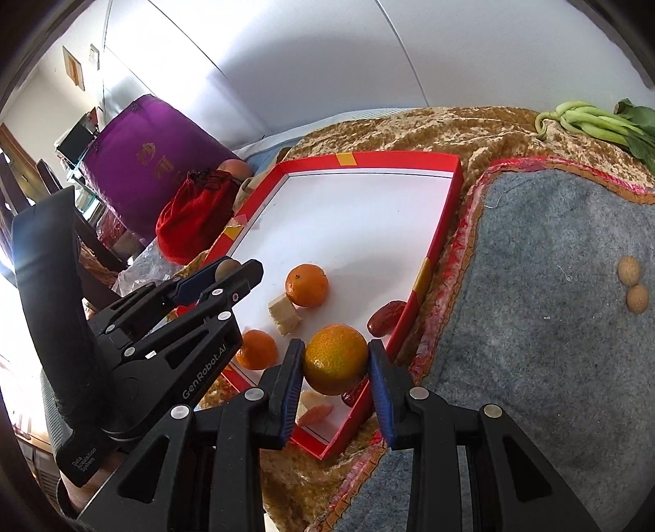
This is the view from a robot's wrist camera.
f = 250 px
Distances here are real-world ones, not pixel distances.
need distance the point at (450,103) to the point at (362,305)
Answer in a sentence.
The point at (450,103) and the point at (362,305) are 31.6 centimetres apart.
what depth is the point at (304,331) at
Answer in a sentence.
From the lens, the point at (304,331) is about 20.3 centimetres away.
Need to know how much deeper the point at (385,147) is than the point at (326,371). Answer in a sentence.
The distance from the camera to the point at (385,147) exceeds that to the point at (326,371) by 16.7 centimetres.
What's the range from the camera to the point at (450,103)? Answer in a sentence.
The point at (450,103) sits 26.5 centimetres from the camera.
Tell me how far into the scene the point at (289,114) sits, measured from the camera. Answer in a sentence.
Judging by eye, the point at (289,114) is 44.5 centimetres from the camera.
